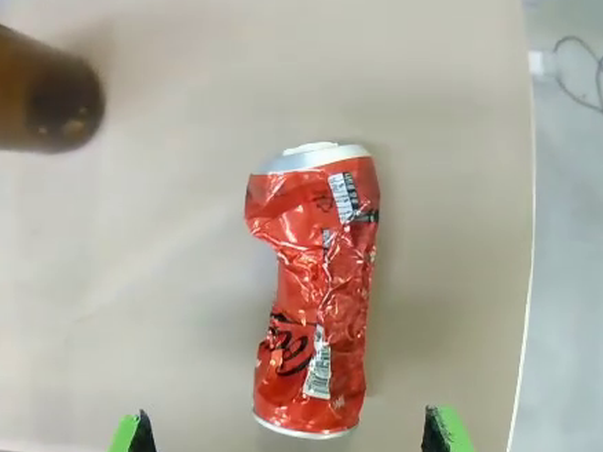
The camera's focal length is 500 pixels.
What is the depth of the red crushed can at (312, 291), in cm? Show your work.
True size ≈ 12.2 cm
Edge pixels: (312, 145), (312, 437)
Size in the image = 437 − 145 = 292 px
Depth = focal length × true size / size in the image = 500 × 12.2 / 292 = 20.9 cm
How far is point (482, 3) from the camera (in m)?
0.210
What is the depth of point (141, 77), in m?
0.237
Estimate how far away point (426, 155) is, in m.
0.229
